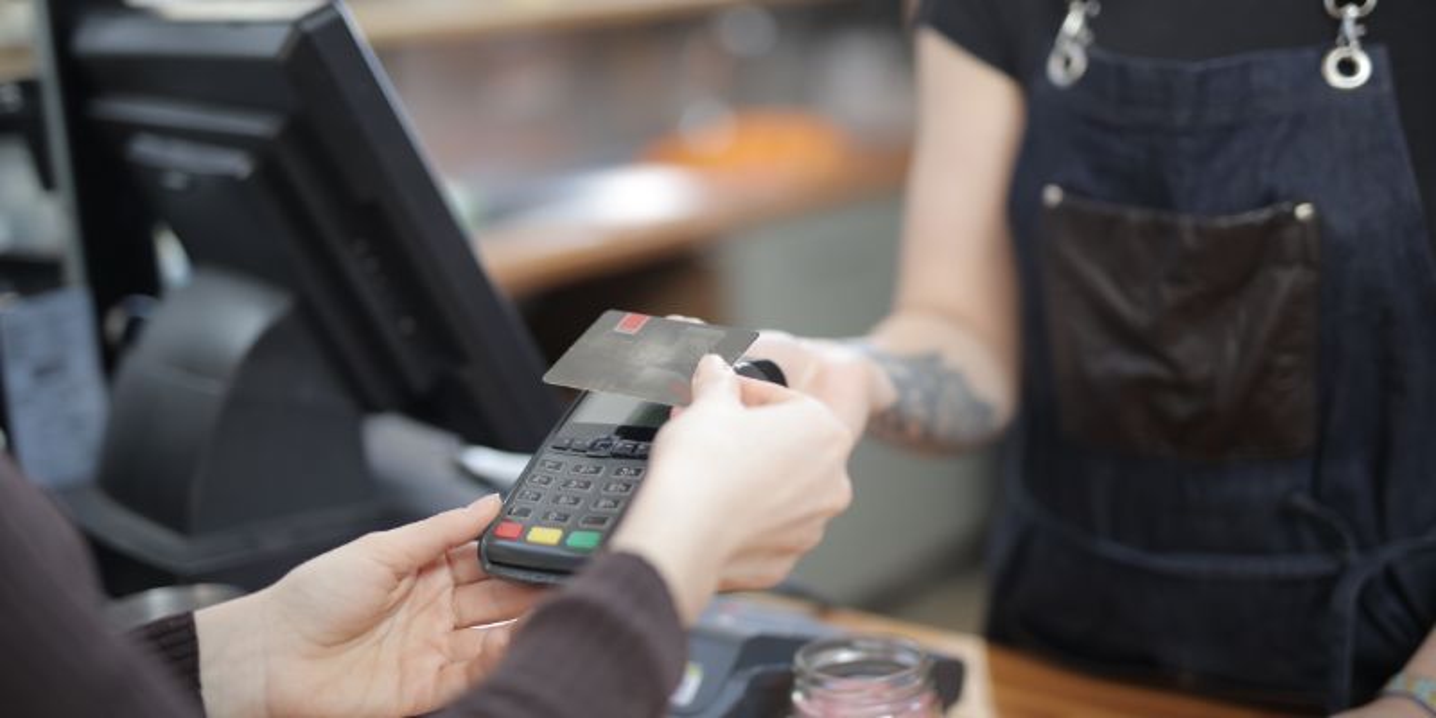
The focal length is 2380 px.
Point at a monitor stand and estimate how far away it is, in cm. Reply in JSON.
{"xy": [227, 447], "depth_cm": 143.2}
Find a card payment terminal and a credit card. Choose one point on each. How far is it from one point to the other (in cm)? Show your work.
Card payment terminal: at (580, 485), depth ≈ 111.0 cm
Credit card: at (645, 356), depth ≈ 112.3 cm
Gap in the image plane ≈ 6.7 cm
Depth gap = 112.3 − 111.0 = 1.3 cm
Straight-line distance = √(gap in the image plane² + depth gap²) = √(6.7² + 1.3²) = 6.8 cm
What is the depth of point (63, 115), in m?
1.540
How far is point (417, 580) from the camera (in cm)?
116.9
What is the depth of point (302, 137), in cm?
134.8
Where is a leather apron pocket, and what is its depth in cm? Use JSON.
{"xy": [1183, 327], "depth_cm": 141.2}
